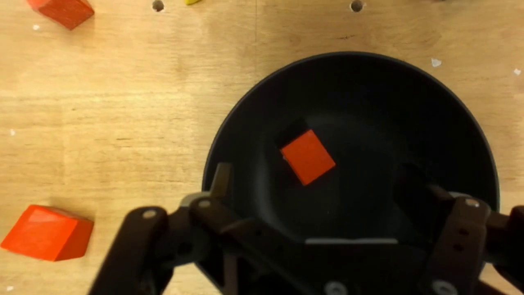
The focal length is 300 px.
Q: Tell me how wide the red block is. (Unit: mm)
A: 28
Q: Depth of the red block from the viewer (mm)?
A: 220
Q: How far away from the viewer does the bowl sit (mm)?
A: 200
